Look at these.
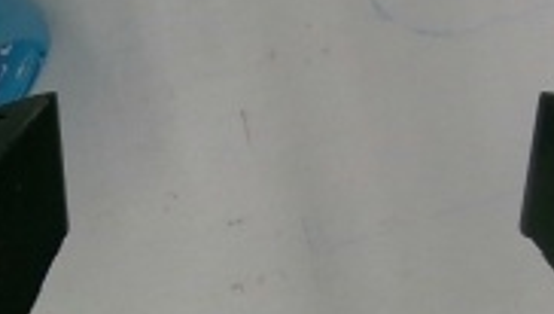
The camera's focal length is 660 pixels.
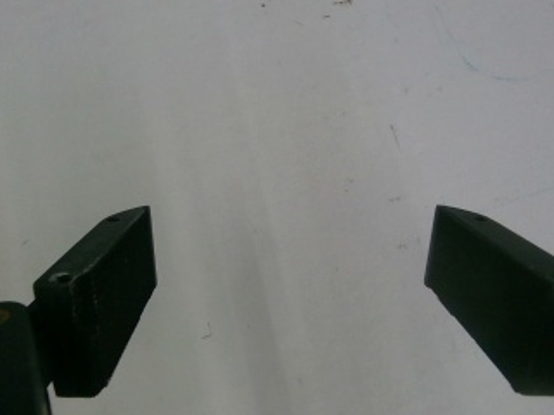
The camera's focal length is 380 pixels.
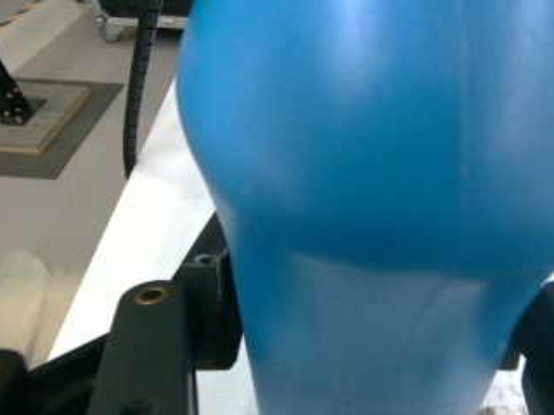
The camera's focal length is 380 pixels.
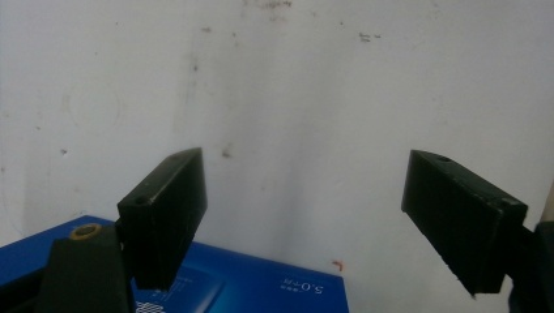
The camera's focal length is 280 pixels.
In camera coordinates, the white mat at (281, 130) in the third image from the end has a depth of 22.2 centimeters.
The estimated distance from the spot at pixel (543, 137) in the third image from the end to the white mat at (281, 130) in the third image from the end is 16.4 centimeters.
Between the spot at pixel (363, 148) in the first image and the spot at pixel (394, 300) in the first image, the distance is 6.7 centimeters.
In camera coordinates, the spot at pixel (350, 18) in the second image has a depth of 24.5 centimeters.
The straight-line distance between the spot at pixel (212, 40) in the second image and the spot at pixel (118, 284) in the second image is 19.4 centimeters.
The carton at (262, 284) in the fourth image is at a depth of 20.9 centimeters.
